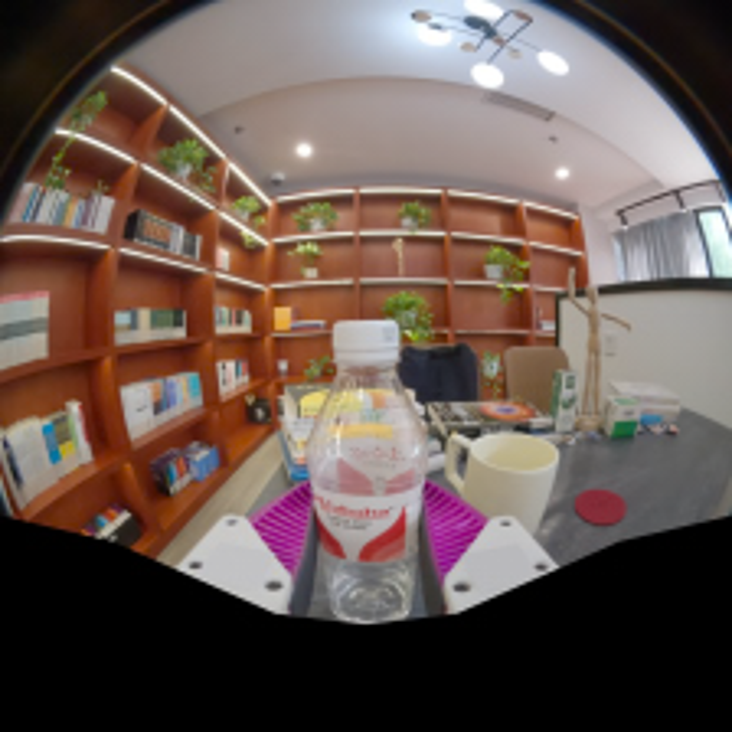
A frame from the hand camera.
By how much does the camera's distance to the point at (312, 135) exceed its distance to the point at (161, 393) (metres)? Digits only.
0.30
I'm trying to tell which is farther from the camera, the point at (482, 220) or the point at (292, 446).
point at (482, 220)
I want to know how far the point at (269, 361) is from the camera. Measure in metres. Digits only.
2.54
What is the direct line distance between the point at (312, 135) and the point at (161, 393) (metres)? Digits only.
1.97
